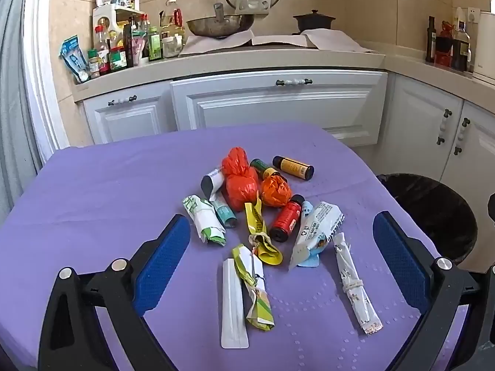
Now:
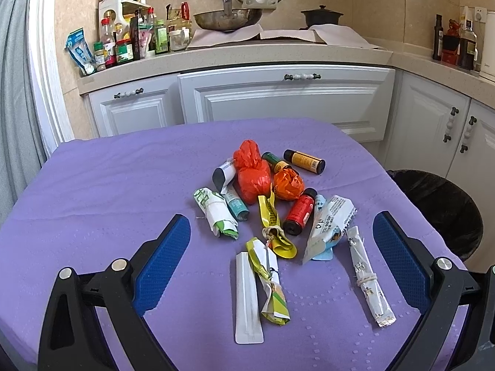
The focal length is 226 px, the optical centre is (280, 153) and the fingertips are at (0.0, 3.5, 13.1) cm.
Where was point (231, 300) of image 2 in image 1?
[218, 305]
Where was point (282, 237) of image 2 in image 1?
[268, 244]
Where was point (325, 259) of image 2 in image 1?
[311, 266]
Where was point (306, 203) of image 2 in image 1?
[293, 210]
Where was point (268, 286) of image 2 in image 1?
[253, 292]
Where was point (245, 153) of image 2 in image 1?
[232, 160]
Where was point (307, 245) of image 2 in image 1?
[293, 251]
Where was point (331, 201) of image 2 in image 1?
[318, 208]
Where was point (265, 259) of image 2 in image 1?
[251, 266]
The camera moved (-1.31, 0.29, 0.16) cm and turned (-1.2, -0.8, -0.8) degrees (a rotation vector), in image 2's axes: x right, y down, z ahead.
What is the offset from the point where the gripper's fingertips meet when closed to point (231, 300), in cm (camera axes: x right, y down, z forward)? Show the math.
In image 1: (218, 305)
Lens distortion: too large to triangulate
Estimated depth ≈ 17.6 cm
Right of the camera ≈ -4.6 cm
Down from the camera ≈ 13.7 cm
From the fingertips = (right, down, depth) − fingertips = (-4.6, 13.7, 17.6) − (0.0, 3.5, 13.1) = (-4.6, 10.2, 4.5) cm
Between the fingers? no
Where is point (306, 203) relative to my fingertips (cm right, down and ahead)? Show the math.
In image 1: (293, 210)
Lens distortion: small
Without the rotation = (293, 210) rotated by (1.2, 0.8, 0.8) degrees = (295, 205)
Parallax in x = 295 − 306 = -11 px
Pixels from centre = 295 − 280 = 15 px
Depth = (focal length × move right − pixels from centre × move ahead) / parallax = (226 × (-1.31) − 15 × 0.16) / (-11) = (-296.06 − 2.4) / (-11) = -298.46 / (-11) = 27.1 cm
Right of the camera = (x − centre x) × depth / focal length = (306 − 280) × 27.1 / 226 = 3.1 cm
Down from the camera = (y − centre y) × depth / focal length = (203 − 153) × 27.1 / 226 = 6.0 cm
From the fingertips = (right, down, depth) − fingertips = (3.1, 6.0, 27.1) − (0.0, 3.5, 13.1) = (3.1, 2.5, 14.0) cm
Between the fingers? no
